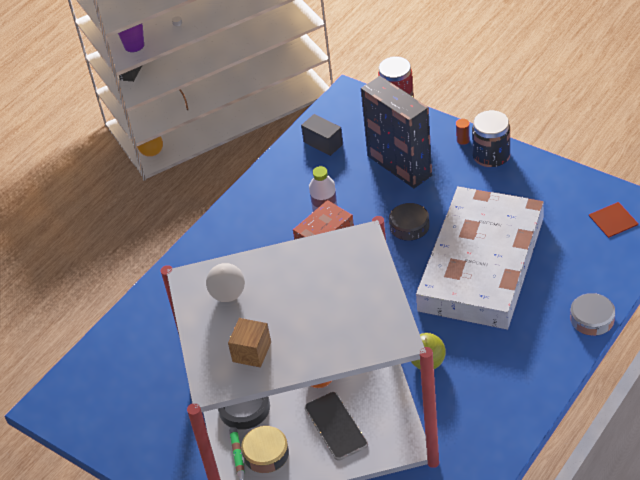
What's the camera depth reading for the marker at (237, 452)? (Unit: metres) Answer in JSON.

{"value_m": 2.39}

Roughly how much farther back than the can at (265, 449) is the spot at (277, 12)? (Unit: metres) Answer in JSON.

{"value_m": 1.74}

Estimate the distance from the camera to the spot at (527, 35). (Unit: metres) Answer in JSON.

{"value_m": 4.36}

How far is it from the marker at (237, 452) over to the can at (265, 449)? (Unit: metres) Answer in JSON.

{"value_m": 0.06}

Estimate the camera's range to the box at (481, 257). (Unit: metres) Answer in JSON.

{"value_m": 2.62}

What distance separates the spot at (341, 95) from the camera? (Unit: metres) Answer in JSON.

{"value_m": 3.09}

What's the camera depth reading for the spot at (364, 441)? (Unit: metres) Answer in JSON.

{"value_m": 2.39}

